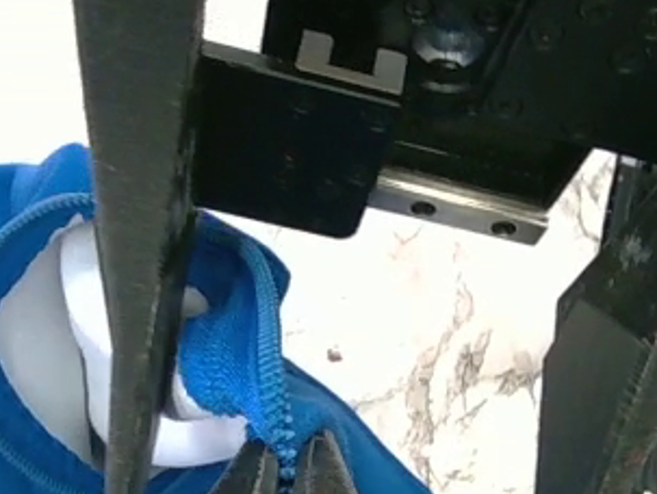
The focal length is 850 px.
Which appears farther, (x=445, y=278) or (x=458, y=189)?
(x=445, y=278)

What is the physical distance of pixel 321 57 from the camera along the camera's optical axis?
0.540 ft

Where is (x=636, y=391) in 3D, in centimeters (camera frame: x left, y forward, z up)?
(-5.6, 15.1, -2.6)

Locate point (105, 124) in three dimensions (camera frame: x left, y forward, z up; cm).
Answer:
(3.5, 13.6, 1.9)

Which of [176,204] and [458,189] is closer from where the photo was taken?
[176,204]

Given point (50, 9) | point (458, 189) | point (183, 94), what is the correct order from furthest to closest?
point (50, 9)
point (458, 189)
point (183, 94)

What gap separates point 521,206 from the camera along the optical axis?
20.3 cm

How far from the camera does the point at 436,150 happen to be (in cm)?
19.7

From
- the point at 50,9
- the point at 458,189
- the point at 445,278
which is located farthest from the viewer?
the point at 50,9

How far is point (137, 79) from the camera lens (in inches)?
5.25

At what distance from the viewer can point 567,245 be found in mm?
547

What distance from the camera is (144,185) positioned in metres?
0.14

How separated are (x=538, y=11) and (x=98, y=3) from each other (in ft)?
0.23

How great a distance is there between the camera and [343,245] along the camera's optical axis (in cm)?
52.9

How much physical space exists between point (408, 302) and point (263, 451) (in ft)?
1.29

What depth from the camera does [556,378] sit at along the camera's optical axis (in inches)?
7.35

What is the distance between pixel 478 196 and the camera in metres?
0.20

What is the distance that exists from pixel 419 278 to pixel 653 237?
0.36 m

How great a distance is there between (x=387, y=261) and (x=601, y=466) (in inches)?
14.75

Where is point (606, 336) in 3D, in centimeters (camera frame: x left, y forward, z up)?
(-5.5, 16.7, -1.8)

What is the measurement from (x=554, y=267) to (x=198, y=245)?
40.1 centimetres

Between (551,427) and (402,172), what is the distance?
67 millimetres

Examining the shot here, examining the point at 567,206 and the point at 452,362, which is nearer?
the point at 452,362
